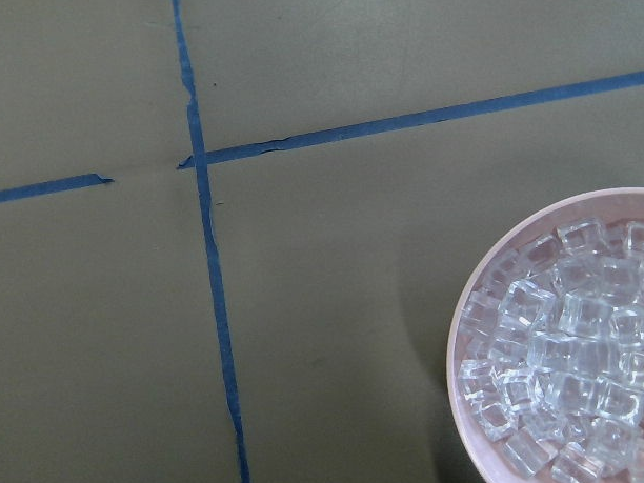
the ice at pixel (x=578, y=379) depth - 0.299m
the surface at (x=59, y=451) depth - 0.389m
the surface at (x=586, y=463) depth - 0.307m
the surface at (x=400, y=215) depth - 0.372m
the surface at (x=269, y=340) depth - 0.377m
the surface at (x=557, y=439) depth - 0.307m
